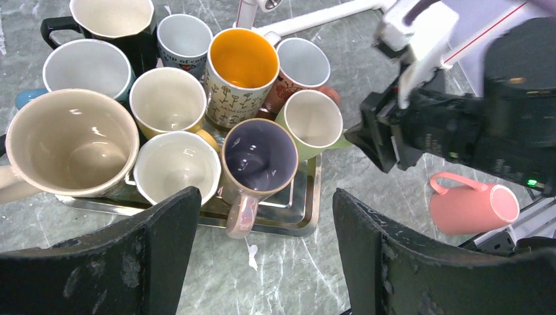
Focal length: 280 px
For the slowest grab of the mug near x=475, y=207, should the gripper parked at the right or left edge of the picture be used? Return JSON. Answer: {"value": "left"}
Suppose the mug near x=475, y=207 gets nudged to the right in the picture; would it end up more centred? Return JSON. Answer: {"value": "no"}
